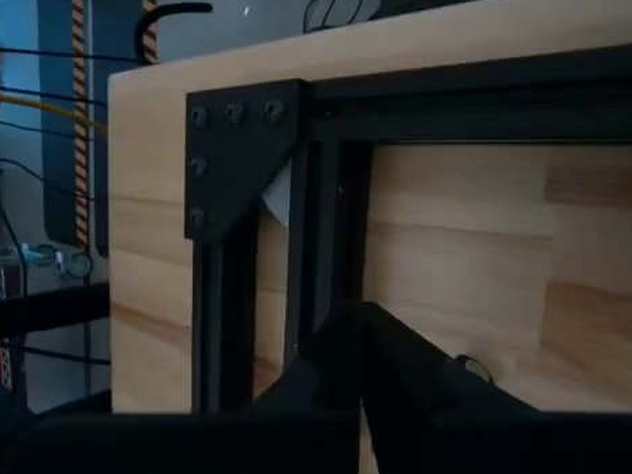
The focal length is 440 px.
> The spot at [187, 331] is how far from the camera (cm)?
22.6 cm
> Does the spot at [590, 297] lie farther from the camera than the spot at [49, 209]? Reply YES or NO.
NO
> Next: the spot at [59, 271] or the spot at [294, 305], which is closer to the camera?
the spot at [294, 305]
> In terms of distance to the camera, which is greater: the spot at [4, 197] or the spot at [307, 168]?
the spot at [4, 197]
